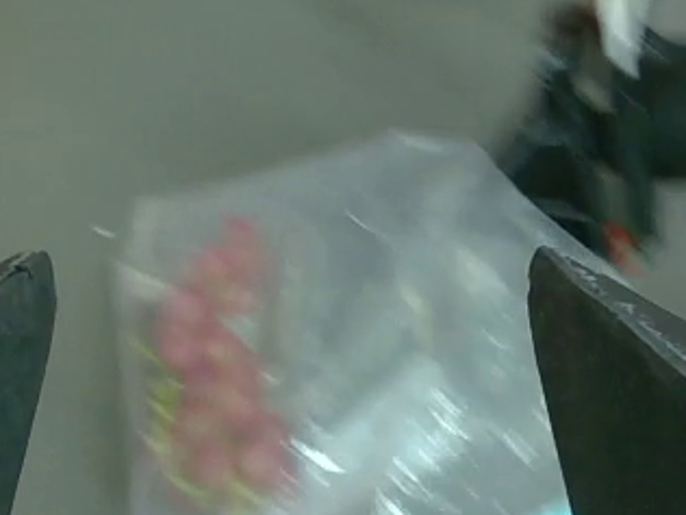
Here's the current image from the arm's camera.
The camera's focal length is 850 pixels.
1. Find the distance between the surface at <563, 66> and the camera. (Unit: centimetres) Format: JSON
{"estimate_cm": 32.0}
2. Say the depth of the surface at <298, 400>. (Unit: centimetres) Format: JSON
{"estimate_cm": 43.5}
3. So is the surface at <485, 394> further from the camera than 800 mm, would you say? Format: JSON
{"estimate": false}
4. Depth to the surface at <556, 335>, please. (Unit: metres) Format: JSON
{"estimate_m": 0.138}
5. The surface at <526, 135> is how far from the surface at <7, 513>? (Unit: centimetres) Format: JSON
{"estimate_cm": 27.0}
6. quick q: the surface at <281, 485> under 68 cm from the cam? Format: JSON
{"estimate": true}
